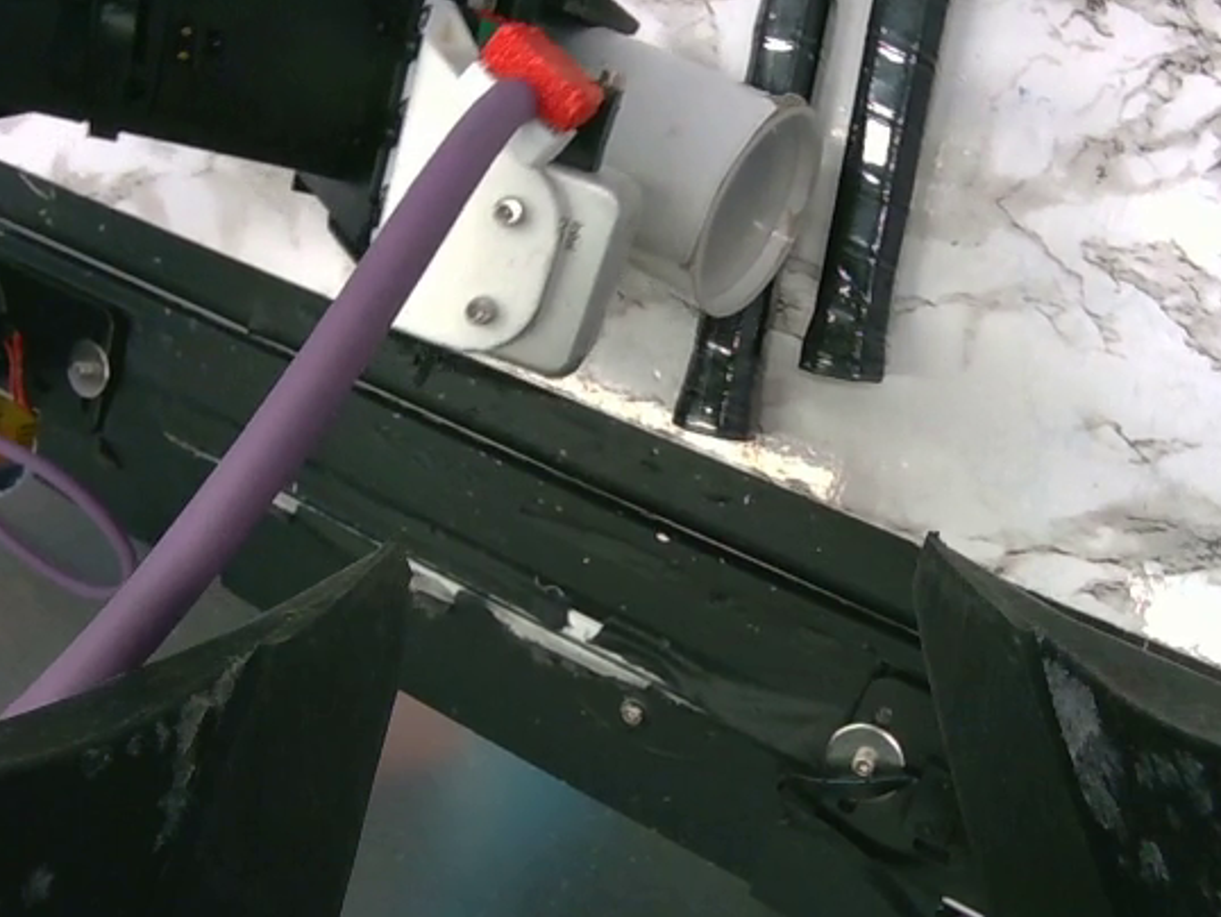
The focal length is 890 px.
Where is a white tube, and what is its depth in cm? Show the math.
Location: (722, 160)
Opposite edges: (631, 261), (702, 67)
Span in the image = √((702 − 631)² + (261 − 67)²) = 207 px
Real span ≈ 5.5 cm
Depth = focal length × real span / span in the image = 890 × 5.5 / 207 = 23.6 cm
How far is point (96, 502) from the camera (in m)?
0.471
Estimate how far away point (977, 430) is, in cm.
31.0
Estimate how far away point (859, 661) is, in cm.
33.7
